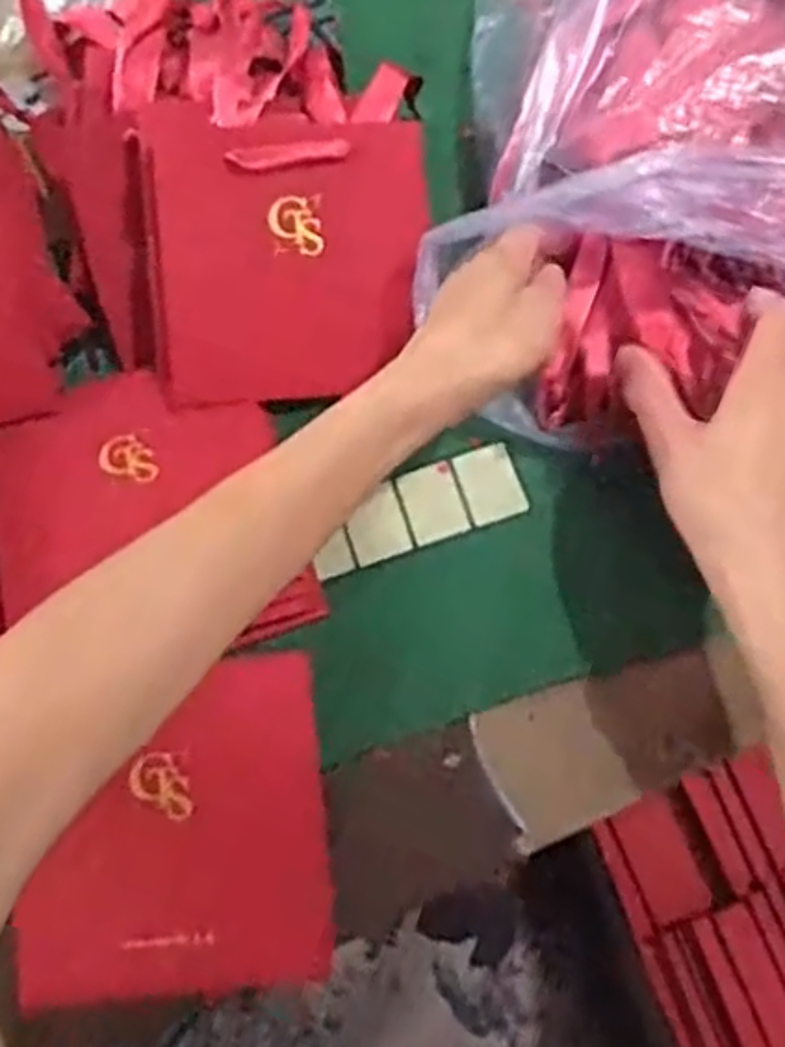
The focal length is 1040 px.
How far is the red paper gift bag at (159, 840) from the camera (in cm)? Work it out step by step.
Edge pixels: (218, 663), (218, 996)
Physical size ~ 15.1 cm
Size in pixels = 996 - 663 = 333 px
Distance from the camera = focal length * physical size / size in pixels = 1040 * 15.1 / 333 = 47.2 cm
